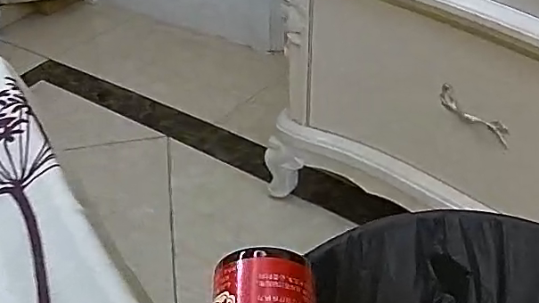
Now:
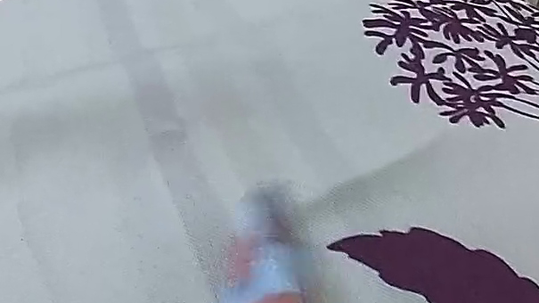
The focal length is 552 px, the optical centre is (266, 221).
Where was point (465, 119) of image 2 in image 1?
out of view
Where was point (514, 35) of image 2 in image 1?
out of view
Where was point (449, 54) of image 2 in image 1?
out of view
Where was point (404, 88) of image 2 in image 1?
out of view
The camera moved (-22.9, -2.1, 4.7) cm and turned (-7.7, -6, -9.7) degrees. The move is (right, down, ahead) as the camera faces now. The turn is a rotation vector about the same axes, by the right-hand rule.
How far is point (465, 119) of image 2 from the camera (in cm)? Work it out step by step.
Match in image 1: out of view, so can't triangulate
Estimated depth ≈ 17.7 cm
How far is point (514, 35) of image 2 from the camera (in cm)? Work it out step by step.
Match in image 1: out of view, so can't triangulate
Estimated depth ≈ 21.3 cm
